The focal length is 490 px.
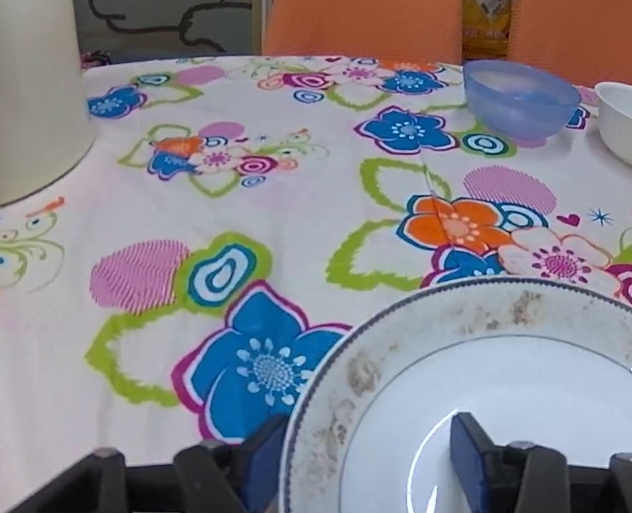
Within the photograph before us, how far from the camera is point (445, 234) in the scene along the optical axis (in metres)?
0.27

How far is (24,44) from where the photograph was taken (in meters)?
0.25

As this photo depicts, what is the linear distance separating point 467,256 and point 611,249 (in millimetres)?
98

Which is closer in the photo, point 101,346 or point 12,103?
point 101,346

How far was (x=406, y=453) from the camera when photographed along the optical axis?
14.8cm

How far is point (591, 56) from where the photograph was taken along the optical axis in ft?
2.75

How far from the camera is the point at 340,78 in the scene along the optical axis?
0.46 meters

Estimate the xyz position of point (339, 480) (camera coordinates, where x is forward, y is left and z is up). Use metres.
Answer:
(0.136, -0.005, -0.066)

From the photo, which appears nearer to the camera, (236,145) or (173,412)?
(173,412)

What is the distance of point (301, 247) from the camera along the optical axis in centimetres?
25.7

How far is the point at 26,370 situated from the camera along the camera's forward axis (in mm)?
194

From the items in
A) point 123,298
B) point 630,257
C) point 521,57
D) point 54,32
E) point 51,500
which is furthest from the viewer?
point 521,57

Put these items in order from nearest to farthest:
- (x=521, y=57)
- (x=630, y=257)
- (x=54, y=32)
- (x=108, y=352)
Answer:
(x=108, y=352) → (x=630, y=257) → (x=54, y=32) → (x=521, y=57)

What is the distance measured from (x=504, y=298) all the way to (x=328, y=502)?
0.10 m

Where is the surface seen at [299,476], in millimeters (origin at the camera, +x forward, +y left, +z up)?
(127, 6, -60)

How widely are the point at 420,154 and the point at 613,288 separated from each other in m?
0.16

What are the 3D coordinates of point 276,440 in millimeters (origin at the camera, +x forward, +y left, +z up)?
(127, 12, -49)

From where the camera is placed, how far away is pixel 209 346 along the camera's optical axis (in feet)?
0.67

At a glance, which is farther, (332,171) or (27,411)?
(332,171)

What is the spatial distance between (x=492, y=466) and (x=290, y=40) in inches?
35.39

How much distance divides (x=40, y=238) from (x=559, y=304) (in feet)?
0.93

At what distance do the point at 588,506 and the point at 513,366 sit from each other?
0.291 ft

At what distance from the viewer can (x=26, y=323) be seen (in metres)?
0.22
